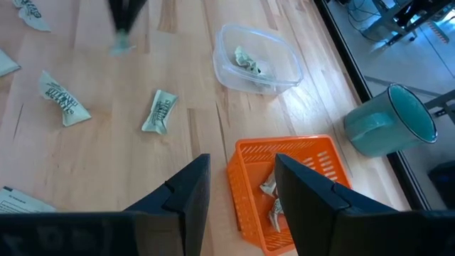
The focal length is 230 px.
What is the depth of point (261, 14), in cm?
48.5
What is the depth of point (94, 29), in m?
0.29
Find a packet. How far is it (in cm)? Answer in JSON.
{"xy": [52, 92], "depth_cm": 21.9}
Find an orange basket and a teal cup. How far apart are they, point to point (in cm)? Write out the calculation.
Orange basket: at (311, 149), depth ≈ 32.5 cm
Teal cup: at (389, 124), depth ≈ 35.7 cm
Offset in the image plane ≈ 13.8 cm
Depth offset = 35.7 − 32.5 = 3.2 cm
Distance = √(offset in the image plane² + depth offset²) = √(13.8² + 3.2²) = 14.2 cm
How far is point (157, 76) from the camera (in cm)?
30.3
